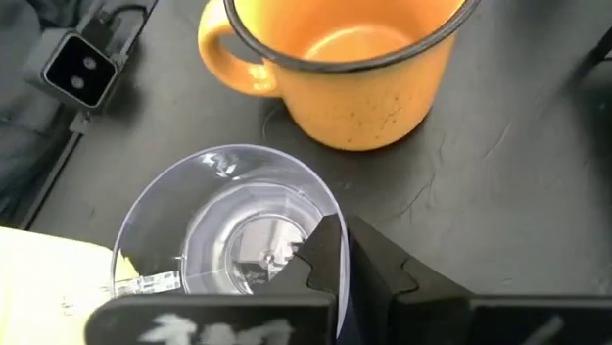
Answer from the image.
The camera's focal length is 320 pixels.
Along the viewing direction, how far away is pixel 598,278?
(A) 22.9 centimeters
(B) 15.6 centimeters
B
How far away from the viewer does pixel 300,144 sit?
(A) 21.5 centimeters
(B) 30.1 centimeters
A
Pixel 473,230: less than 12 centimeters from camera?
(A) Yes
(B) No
B
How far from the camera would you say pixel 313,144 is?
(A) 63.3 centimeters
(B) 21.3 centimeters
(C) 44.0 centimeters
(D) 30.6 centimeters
B
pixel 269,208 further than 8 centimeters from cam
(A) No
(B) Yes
B
